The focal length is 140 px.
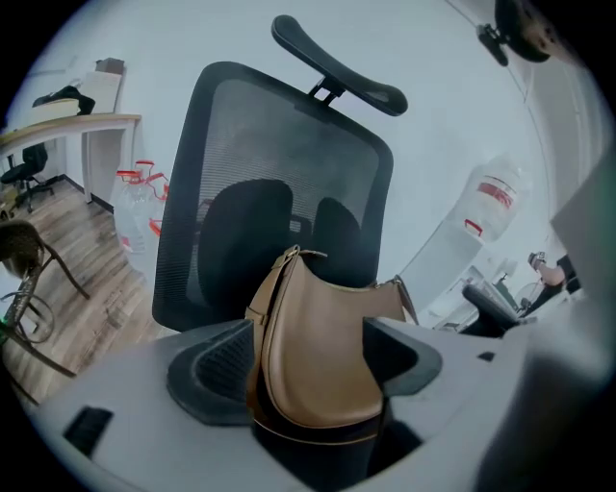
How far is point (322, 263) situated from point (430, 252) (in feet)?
2.412

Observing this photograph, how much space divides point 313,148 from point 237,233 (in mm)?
229

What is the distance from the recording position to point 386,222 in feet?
2.134

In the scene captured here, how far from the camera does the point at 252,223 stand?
0.214 metres

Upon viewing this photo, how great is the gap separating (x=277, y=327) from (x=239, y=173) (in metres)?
0.229

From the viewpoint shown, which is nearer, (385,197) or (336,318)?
(336,318)

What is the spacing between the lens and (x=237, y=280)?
0.202 meters

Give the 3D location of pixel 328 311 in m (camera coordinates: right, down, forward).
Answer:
(0.032, 0.104, 0.218)

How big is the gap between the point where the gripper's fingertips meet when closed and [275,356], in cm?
9.1

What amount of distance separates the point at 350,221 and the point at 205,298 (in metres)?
0.307

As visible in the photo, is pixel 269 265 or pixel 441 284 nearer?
pixel 269 265

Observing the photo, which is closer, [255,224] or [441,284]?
[255,224]

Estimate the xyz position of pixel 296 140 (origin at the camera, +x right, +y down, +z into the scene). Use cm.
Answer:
(-2.4, -21.2, 25.4)

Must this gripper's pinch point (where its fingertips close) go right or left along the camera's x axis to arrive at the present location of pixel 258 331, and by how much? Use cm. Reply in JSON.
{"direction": "left", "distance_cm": 6.9}

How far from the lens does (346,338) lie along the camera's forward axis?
194 mm

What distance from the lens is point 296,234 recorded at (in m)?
0.248

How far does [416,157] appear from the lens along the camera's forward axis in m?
0.487

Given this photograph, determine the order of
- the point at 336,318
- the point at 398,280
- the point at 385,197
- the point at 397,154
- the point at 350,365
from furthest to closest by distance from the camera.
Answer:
the point at 397,154 > the point at 385,197 > the point at 398,280 > the point at 336,318 > the point at 350,365

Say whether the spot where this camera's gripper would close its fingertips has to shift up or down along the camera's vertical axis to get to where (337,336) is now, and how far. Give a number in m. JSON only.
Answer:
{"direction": "down", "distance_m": 0.081}

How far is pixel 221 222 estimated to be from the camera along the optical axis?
0.632 feet

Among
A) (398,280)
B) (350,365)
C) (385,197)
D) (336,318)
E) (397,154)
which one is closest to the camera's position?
(350,365)

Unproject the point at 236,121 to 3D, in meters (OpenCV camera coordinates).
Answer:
(-0.128, -0.222, 0.195)

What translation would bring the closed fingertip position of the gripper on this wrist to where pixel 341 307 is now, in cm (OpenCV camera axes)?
(4.7, 5.1, 12.4)

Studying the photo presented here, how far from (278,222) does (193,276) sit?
15.3 centimetres

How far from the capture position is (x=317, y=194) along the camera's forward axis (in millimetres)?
270

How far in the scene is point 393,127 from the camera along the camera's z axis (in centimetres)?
43.6

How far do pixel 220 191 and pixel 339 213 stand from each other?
221 mm
